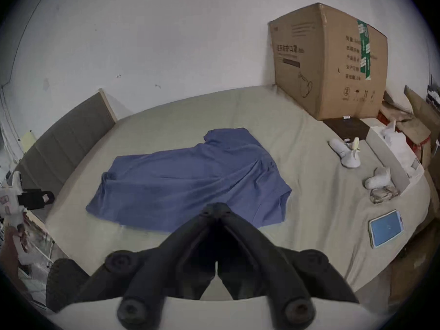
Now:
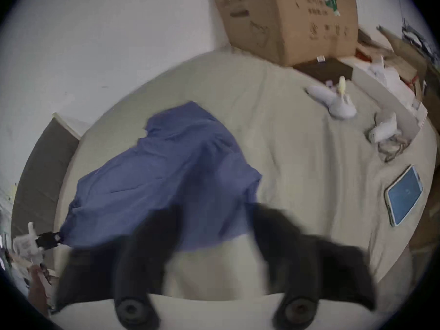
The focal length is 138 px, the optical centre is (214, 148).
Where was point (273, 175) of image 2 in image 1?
[297, 192]
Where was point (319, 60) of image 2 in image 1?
[345, 118]
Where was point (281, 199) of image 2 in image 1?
[300, 207]
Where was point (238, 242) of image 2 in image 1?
[268, 229]
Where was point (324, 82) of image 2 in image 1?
[343, 139]
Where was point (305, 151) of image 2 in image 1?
[319, 183]
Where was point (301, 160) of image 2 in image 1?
[315, 187]
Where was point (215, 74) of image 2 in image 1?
[263, 111]
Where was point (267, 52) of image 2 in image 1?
[307, 103]
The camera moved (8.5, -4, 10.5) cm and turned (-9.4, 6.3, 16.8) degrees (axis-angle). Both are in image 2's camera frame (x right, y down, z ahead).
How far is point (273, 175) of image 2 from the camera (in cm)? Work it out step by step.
Same point in image 1: (297, 192)
Lens distortion: too large to triangulate
Depth by eye ≈ 19.8 cm
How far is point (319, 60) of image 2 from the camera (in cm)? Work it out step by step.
Same point in image 1: (345, 118)
Lens distortion: too large to triangulate
Depth by eye ≈ 35.5 cm
